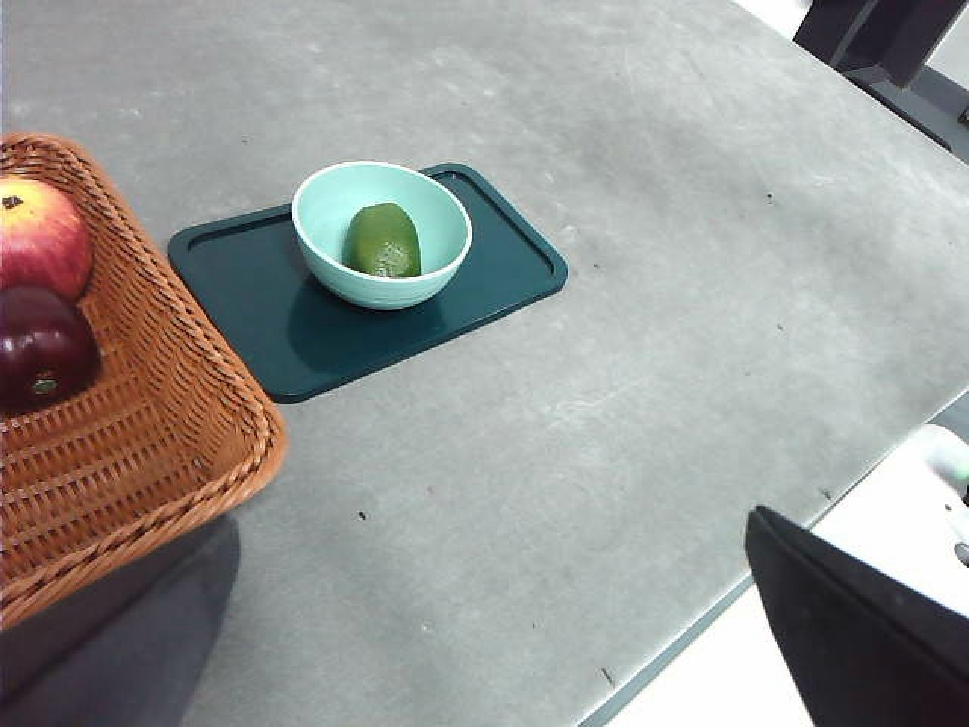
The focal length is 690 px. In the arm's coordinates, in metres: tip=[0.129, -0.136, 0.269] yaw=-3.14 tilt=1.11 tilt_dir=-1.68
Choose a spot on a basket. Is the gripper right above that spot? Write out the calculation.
Basket: pixel (137, 439)
Spot straight below the gripper: below the image
Gap right in the image: about -0.152 m
Gap up in the image: about 0.164 m
Image right, in the arm's axes = (cos(yaw), sin(yaw)) = (cos(-3.14), sin(-3.14)) = (-1.000, -0.002)
Image up, in the arm's axes = (-sin(yaw), cos(yaw)) = (0.002, -1.000)
Move = gap right * image right + gap up * image up = -0.152 * (-1.000, -0.002) + 0.164 * (0.002, -1.000) = (0.152, -0.164) m
Goal = tip + move = (0.129, -0.136) + (0.152, -0.164) = (0.281, -0.300) m
Length of the move = sqrt(0.152^2 + (-0.164)^2) = 0.224 m
Lined up (within 0.02 m)? 0.224 >= 0.02, so no
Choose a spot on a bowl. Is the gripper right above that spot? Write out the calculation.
Bowl: pixel (326, 196)
Spot straight below the gripper: below the image
Gap right in the image: about -0.080 m
Gap up in the image: about 0.346 m
Image right, in the arm's axes = (cos(yaw), sin(yaw)) = (cos(-3.14), sin(-3.14)) = (-1.000, -0.002)
Image up, in the arm's axes = (-sin(yaw), cos(yaw)) = (0.002, -1.000)
Move = gap right * image right + gap up * image up = -0.080 * (-1.000, -0.002) + 0.346 * (0.002, -1.000) = (0.081, -0.346) m
Goal = tip + move = (0.129, -0.136) + (0.081, -0.346) = (0.210, -0.482) m
Length of the move = sqrt(0.081^2 + (-0.346)^2) = 0.355 m
Lined up (within 0.02 m)? 0.355 >= 0.02, so no
